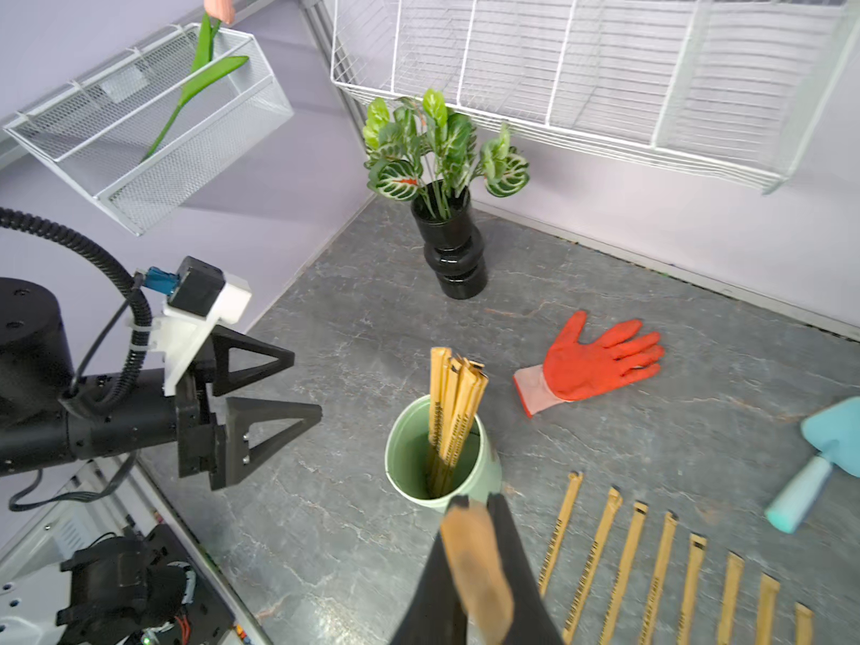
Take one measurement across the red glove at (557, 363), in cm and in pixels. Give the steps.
Real span ≈ 19.4 cm
Edges: (513, 379), (632, 337)
Span in pixels = √((632 - 513)² + (379 - 337)²) = 126 px
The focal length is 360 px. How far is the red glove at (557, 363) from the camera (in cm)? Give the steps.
Distance from the camera = focal length × real span / span in pixels = 360 × 19.4 / 126 = 55.4 cm
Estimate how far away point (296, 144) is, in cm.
69.0
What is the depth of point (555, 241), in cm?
69.2
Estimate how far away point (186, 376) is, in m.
0.278
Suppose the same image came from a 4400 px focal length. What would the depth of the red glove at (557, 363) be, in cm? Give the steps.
Distance from the camera = focal length × real span / span in pixels = 4400 × 19.4 / 126 = 677.5 cm
